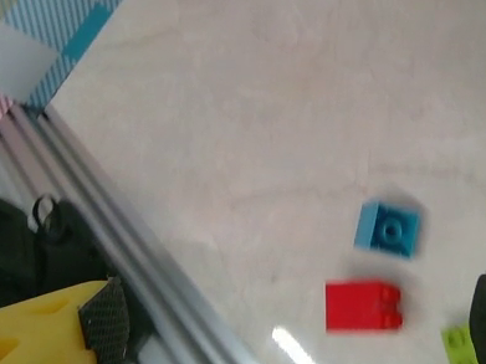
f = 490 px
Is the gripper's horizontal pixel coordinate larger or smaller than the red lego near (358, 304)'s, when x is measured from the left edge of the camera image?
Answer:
smaller
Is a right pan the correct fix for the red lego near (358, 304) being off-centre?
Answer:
yes
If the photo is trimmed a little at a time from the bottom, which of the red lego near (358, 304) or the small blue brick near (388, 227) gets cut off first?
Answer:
the red lego
